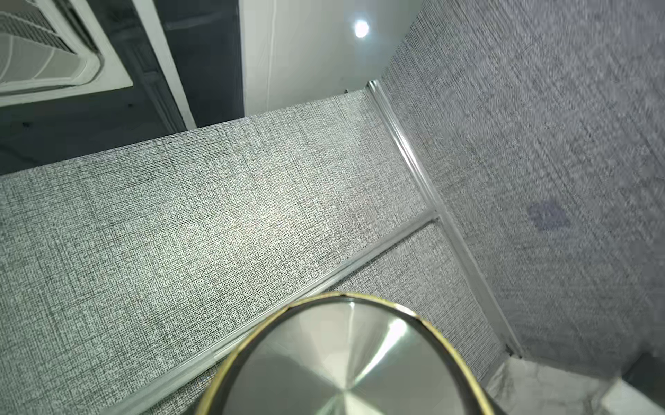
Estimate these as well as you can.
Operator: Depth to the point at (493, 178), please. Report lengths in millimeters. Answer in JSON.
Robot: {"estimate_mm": 609}
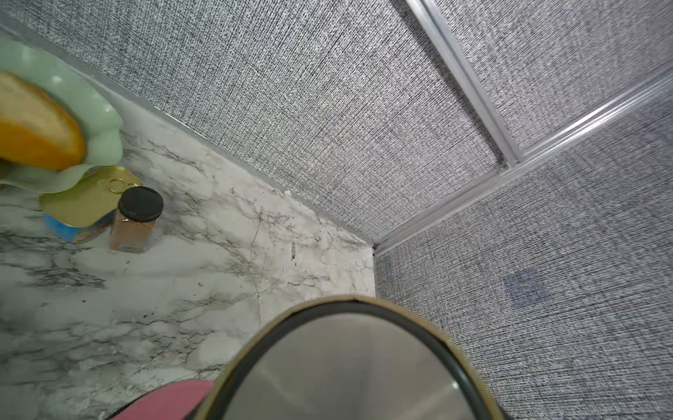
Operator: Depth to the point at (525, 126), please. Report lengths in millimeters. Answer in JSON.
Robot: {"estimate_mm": 540}
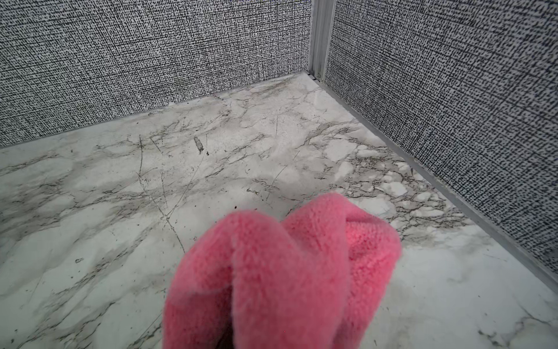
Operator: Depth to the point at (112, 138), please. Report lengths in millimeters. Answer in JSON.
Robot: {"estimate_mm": 378}
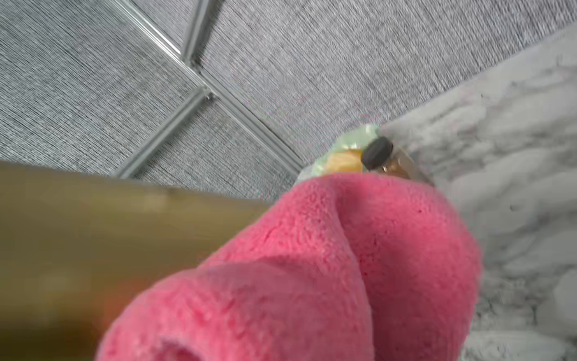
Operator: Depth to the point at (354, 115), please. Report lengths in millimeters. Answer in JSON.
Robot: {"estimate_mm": 697}
